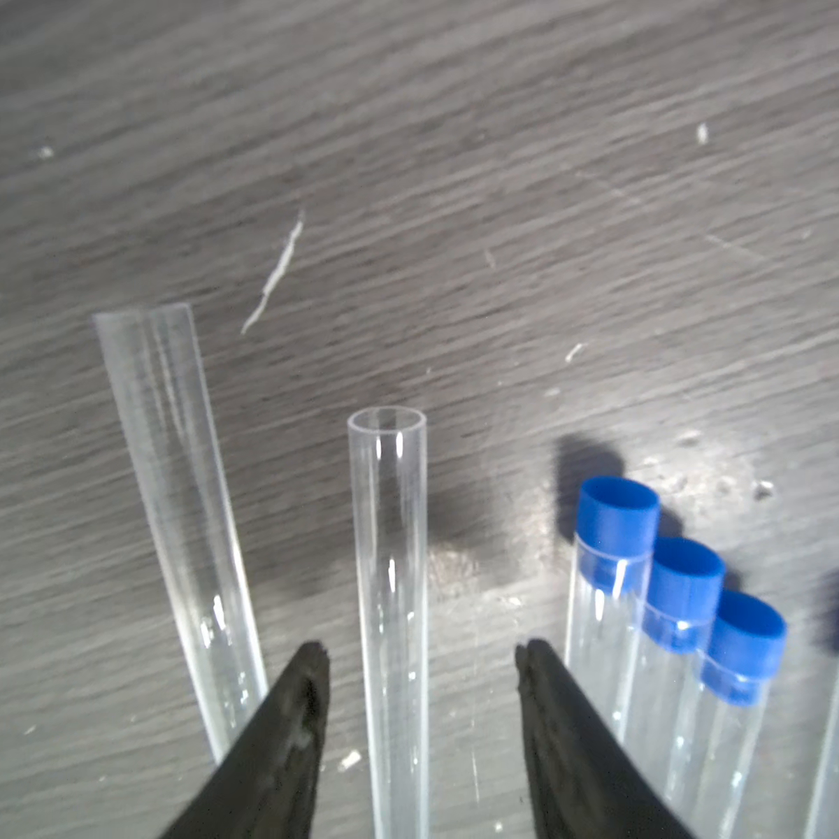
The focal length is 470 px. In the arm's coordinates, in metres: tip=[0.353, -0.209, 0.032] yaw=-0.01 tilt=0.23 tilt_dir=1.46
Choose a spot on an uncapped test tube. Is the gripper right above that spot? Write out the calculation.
Uncapped test tube: pixel (391, 544)
Where the gripper would land: (407, 619)
Gap right in the image ≈ -0.004 m
Gap up in the image ≈ 0.019 m
Image right, in the arm's axes = (cos(yaw), sin(yaw)) = (cos(-0.01), sin(-0.01)) = (1.000, -0.010)
Image up, in the arm's axes = (-sin(yaw), cos(yaw)) = (0.010, 1.000)
Move = gap right · image right + gap up · image up = -0.004 · (1.000, -0.010) + 0.019 · (0.010, 1.000) = (-0.004, 0.019) m
Goal = tip + move = (0.353, -0.209) + (-0.004, 0.019) = (0.349, -0.190) m
Length of the move = √((-0.004)² + 0.019²) = 0.019 m
Lined up (within 0.02 m)? 0.019 < 0.02, so yes
